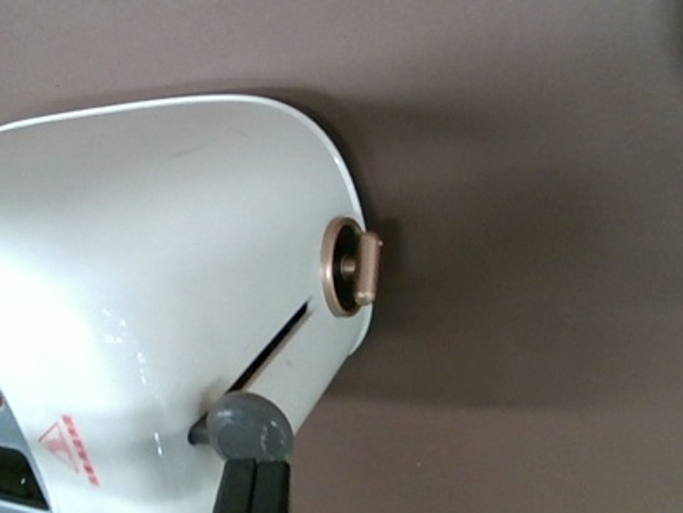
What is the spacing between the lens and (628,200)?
0.257 metres

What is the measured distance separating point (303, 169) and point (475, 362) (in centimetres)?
12.6

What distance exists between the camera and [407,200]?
0.949ft

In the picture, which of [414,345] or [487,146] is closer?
[487,146]

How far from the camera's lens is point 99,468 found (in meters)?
0.176

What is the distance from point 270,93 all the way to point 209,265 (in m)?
0.121

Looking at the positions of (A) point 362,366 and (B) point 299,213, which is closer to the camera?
(B) point 299,213

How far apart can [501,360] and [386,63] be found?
5.55 inches

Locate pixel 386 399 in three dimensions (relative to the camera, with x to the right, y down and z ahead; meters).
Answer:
(0.022, 0.072, 0.340)

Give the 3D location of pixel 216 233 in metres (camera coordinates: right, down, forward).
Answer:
(-0.038, -0.007, 0.202)

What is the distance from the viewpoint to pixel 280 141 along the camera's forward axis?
254mm

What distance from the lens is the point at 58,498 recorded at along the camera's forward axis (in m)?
0.192

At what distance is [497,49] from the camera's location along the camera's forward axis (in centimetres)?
25.0

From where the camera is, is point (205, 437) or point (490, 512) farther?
point (490, 512)

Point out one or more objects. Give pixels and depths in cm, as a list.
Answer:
- small red logo (73, 451): 17.8 cm
- grey button (249, 425): 16.7 cm
- round dial (351, 268): 26.3 cm
- toaster (145, 253): 18.1 cm

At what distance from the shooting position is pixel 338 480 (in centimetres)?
37.8

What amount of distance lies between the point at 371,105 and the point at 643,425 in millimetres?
181

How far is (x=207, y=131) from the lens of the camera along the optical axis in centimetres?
24.5
